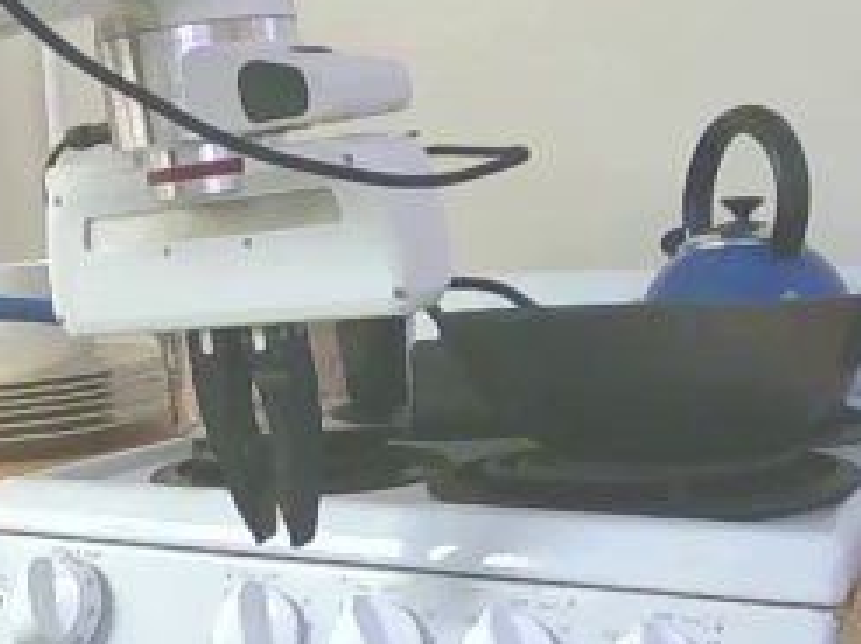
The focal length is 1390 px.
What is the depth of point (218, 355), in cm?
60.9
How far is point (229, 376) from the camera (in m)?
0.609
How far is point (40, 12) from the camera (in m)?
0.499
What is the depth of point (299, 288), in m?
0.570
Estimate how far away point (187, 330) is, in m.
0.616
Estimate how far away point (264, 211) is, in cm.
57.5
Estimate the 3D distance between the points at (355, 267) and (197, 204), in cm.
8.5
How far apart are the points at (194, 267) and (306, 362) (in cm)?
6.3
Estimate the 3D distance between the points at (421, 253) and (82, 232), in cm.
17.4
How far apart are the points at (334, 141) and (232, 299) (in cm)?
9.1
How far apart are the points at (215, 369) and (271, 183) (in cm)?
9.3
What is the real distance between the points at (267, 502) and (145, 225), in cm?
13.5
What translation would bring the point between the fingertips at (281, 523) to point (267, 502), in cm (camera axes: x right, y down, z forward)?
-0.6, -0.9, 0.0
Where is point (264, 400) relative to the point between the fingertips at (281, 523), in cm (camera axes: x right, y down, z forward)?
-0.5, -5.6, -2.4
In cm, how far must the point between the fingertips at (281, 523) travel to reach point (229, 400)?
6.1
